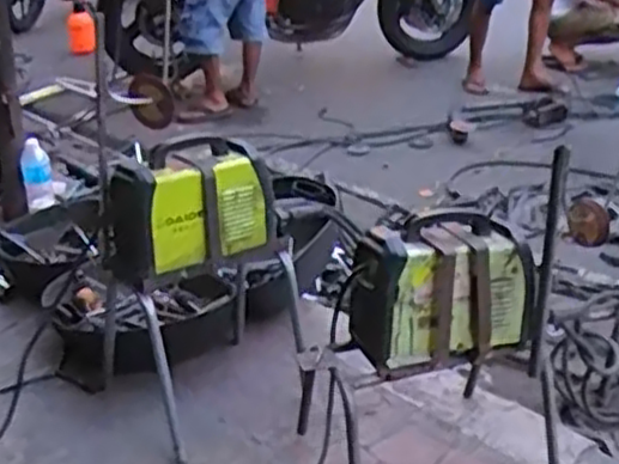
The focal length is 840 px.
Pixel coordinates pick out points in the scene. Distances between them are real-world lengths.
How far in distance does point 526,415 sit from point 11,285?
4.378 ft

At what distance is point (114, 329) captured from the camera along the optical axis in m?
1.892

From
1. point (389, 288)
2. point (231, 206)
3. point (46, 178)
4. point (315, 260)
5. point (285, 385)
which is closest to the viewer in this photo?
point (389, 288)

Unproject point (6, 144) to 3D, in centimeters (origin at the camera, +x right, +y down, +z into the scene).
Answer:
(-85.8, -24.9, 237.0)

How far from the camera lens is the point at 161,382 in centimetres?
171.2

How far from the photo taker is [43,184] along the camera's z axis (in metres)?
2.469

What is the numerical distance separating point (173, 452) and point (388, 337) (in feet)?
1.725

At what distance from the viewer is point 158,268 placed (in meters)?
1.567

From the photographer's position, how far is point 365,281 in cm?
139.0

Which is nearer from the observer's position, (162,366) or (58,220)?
(162,366)

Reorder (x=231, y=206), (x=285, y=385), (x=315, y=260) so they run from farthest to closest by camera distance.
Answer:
1. (x=315, y=260)
2. (x=285, y=385)
3. (x=231, y=206)

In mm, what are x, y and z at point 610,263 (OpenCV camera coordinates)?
(874, 92, 2480)

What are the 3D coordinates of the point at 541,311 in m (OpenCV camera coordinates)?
(0.399, 0.137, 1.461)

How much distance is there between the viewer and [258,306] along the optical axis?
2.001 meters

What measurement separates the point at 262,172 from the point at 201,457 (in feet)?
1.875

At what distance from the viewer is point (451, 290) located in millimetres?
1381

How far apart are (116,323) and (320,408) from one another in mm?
549

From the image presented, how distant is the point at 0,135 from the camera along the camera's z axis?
7.730 ft

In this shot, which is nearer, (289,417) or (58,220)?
(289,417)

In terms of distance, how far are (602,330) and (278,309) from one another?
75.0cm

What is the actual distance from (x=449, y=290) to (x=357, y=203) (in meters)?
1.173

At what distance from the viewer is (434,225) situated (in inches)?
55.41

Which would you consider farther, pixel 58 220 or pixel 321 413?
pixel 58 220
